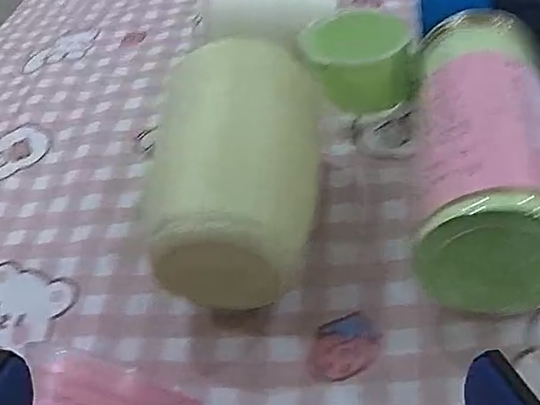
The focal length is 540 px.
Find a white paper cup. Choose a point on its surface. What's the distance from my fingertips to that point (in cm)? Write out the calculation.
Where the fingertips would meet: at (252, 353), depth ≈ 12.9 cm
White paper cup: at (266, 3), depth ≈ 33.1 cm
Ahead = object depth − fingertip depth = 33.1 − 12.9 = 20.2 cm
Right of the fingertips ≈ 1.1 cm
Down from the fingertips ≈ -16.6 cm
Total distance = √(ahead² + right² + down²) = √(20.2² + 1.1² + (-16.6)²) = 26.2 cm
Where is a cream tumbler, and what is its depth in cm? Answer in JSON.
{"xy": [236, 169], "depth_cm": 20.3}
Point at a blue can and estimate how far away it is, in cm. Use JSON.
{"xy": [508, 11], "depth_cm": 26.1}
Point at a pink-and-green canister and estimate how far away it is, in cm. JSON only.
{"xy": [494, 160], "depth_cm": 17.6}
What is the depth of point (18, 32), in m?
0.536
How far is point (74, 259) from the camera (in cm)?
28.3
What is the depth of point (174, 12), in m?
0.474
